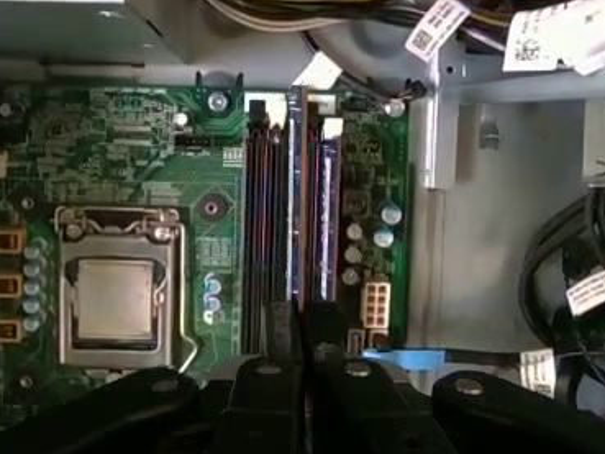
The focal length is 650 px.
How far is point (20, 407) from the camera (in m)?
0.269
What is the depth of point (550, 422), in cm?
9.7
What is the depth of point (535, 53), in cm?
16.2
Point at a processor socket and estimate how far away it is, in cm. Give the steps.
Position in the image: (120, 253)
Endpoints: (119, 208), (119, 367)
Apparent span = 367 - 208 = 159 px
Physical span ≈ 6.6 cm
Depth = focal length · physical span / apparent span = 650 · 6.6 / 159 = 27.0 cm
